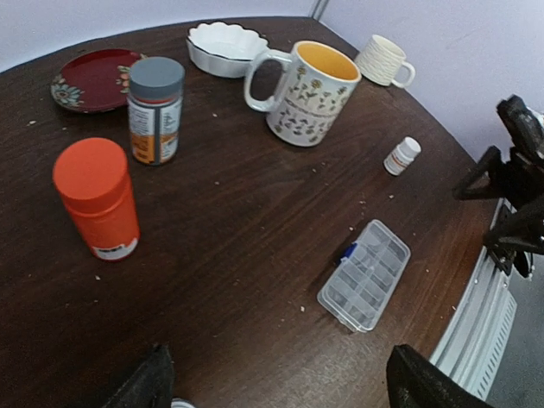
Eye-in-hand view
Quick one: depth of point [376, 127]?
Maybe 48.7 cm.
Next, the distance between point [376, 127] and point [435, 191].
The distance is about 15.6 cm.
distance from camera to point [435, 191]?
44.5 cm.
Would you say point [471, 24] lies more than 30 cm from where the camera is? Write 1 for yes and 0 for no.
1
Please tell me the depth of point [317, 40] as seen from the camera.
The camera is 63.7 cm from point [317, 40].
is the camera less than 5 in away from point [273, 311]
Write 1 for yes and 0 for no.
0
